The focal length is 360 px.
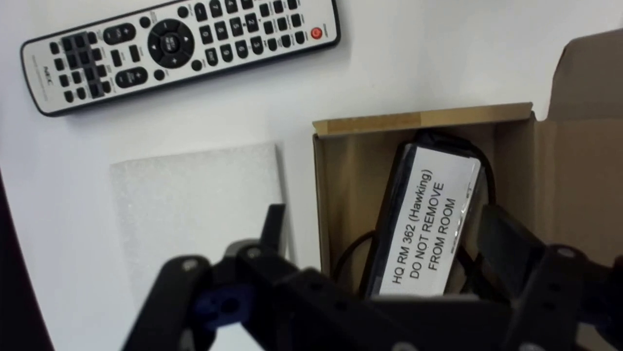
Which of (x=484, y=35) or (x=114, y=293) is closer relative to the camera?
(x=484, y=35)

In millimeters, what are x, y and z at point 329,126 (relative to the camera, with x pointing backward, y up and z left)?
(-197, 28, -8)

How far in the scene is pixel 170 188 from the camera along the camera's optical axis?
251 mm

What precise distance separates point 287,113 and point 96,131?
0.442ft

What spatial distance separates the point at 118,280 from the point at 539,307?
27.0 centimetres

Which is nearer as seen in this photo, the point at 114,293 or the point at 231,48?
the point at 231,48

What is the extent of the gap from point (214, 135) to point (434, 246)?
160 millimetres

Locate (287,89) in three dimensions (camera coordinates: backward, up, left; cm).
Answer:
(-23.9, 5.9, 1.8)

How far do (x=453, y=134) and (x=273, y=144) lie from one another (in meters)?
0.12

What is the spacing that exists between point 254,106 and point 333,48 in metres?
0.07

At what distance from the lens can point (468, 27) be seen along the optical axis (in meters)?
0.23

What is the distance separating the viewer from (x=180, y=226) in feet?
0.83

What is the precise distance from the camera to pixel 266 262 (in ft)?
0.36

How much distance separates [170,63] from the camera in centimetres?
21.9

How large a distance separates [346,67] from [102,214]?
0.20m

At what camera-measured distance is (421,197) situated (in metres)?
0.21

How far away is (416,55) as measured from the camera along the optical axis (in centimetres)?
23.3

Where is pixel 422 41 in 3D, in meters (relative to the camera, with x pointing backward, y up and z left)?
(-0.231, 0.088, -0.070)

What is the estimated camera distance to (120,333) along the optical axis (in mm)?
269

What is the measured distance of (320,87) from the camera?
0.780 ft
